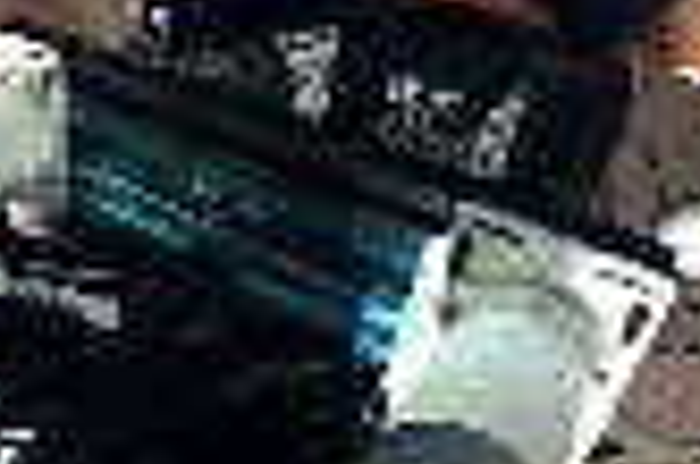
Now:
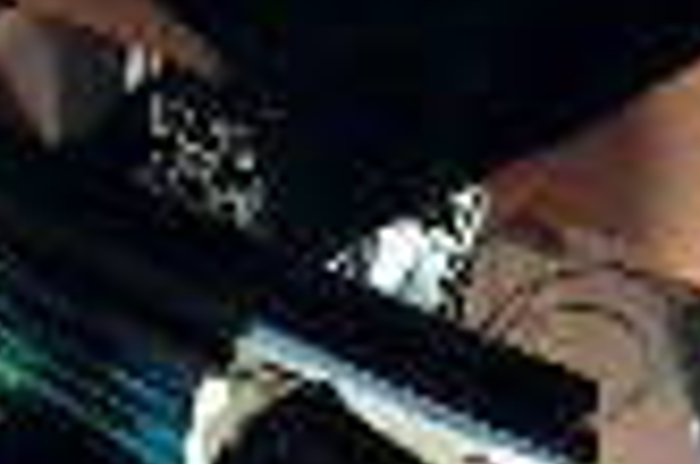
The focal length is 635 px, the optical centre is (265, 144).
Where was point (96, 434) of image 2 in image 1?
[318, 323]
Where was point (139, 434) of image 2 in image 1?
[355, 318]
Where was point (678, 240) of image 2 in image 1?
[682, 57]
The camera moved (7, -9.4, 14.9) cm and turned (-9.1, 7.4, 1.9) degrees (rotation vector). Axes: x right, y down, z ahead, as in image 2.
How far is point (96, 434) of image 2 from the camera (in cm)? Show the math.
Match in image 1: (318, 323)
Lens distortion: too large to triangulate
Depth ≈ 31.1 cm
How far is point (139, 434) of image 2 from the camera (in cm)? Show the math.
Match in image 1: (355, 318)
Lens distortion: too large to triangulate
Depth ≈ 29.3 cm
